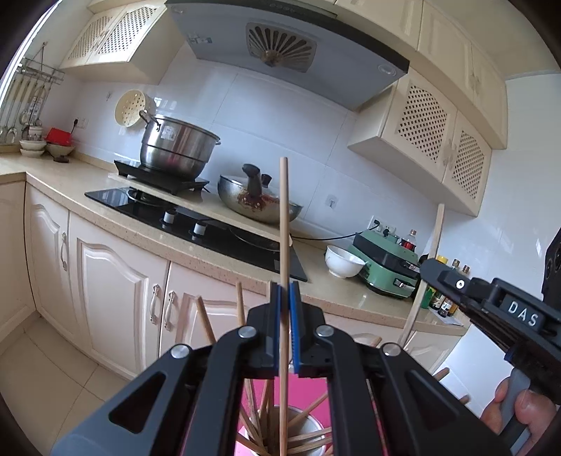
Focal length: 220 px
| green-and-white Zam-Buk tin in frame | No. |
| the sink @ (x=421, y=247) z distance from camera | Sink not found. |
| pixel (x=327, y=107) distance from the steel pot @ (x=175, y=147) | 750 mm. |
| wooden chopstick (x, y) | (x=284, y=225) |
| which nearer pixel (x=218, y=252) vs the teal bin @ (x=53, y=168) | Not in this picture. |
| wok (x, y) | (x=256, y=203) |
